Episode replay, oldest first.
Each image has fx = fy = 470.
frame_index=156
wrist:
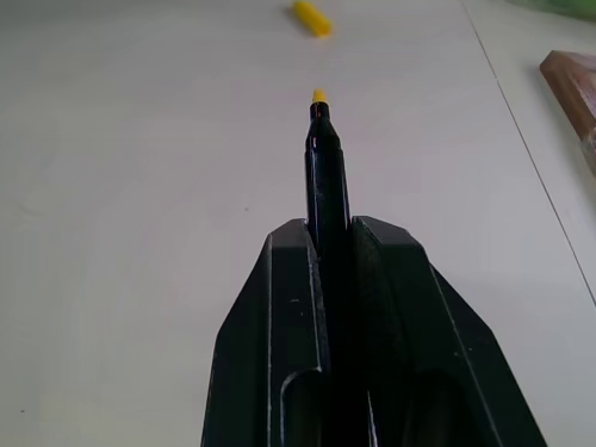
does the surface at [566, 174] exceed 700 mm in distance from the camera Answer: nope
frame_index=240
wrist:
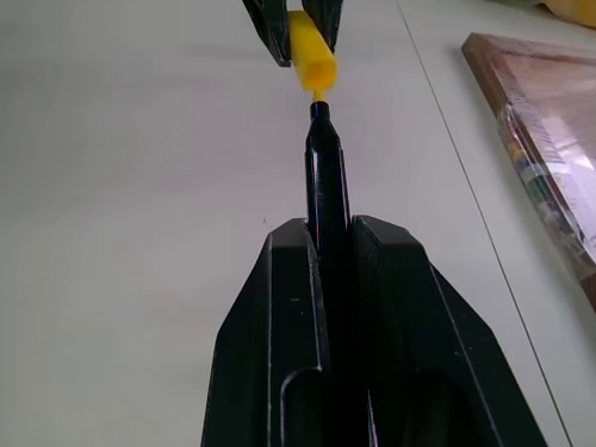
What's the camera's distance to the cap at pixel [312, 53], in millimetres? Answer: around 135 mm
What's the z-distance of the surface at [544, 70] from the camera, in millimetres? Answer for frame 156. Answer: around 390 mm
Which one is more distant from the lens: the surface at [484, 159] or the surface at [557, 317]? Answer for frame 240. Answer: the surface at [484, 159]
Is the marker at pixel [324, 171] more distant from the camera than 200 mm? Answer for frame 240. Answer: nope
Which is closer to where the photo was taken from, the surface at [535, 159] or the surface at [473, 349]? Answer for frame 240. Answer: the surface at [473, 349]
